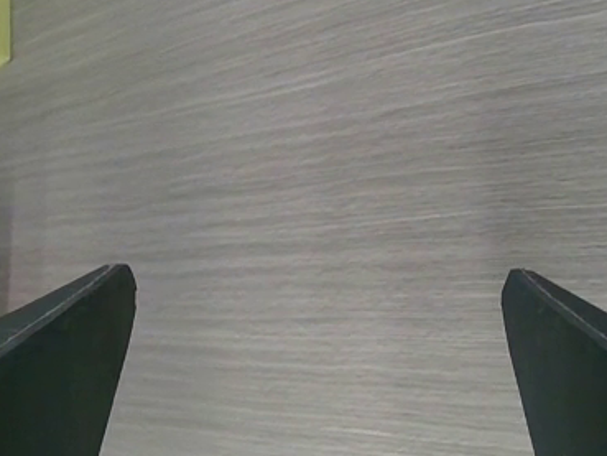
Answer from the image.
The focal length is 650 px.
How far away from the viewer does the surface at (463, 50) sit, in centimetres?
From where the picture was taken, the surface at (463, 50) is about 35.1 centimetres away.
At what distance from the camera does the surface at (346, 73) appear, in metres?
From where the picture was taken, the surface at (346, 73) is about 0.393 metres away.
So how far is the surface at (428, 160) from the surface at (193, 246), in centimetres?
The surface at (428, 160) and the surface at (193, 246) sit about 18.2 centimetres from each other.
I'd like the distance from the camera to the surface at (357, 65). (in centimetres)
The surface at (357, 65) sits 38.8 centimetres from the camera.
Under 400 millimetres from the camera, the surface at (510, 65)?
Yes
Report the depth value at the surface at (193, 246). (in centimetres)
The camera is separated from the surface at (193, 246) by 45.2 centimetres.
